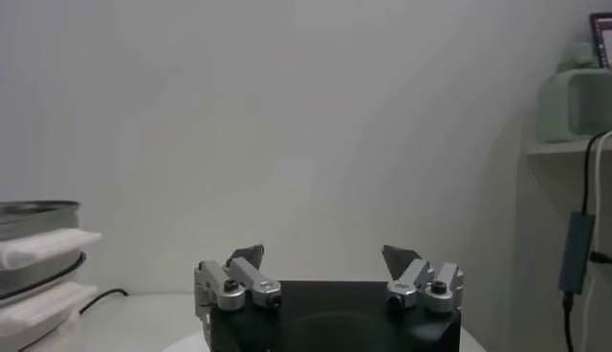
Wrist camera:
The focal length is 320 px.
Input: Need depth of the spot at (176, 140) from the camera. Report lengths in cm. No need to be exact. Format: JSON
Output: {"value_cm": 66}
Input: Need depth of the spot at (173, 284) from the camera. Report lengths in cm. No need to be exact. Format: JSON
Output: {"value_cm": 67}
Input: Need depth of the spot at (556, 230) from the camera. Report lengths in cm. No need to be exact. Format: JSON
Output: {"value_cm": 67}
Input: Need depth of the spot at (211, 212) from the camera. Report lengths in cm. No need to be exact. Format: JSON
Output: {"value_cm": 67}
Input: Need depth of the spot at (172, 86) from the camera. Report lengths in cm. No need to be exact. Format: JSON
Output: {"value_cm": 66}
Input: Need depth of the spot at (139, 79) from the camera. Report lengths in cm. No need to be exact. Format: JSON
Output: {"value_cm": 66}
